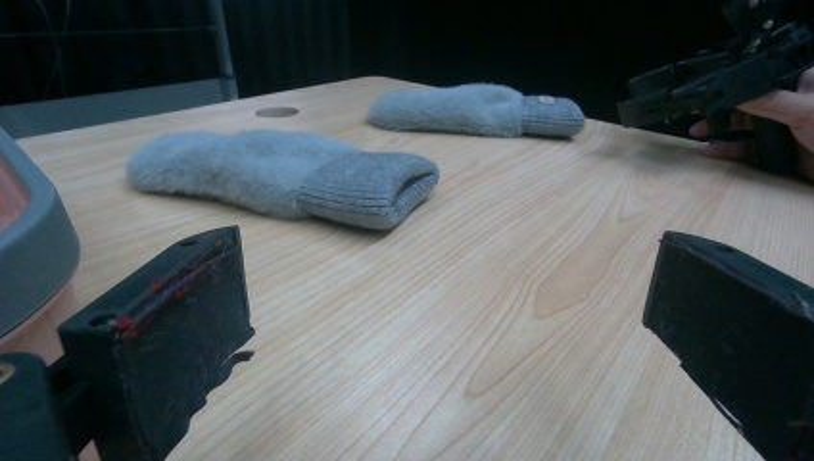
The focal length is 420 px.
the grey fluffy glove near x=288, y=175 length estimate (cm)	21.5
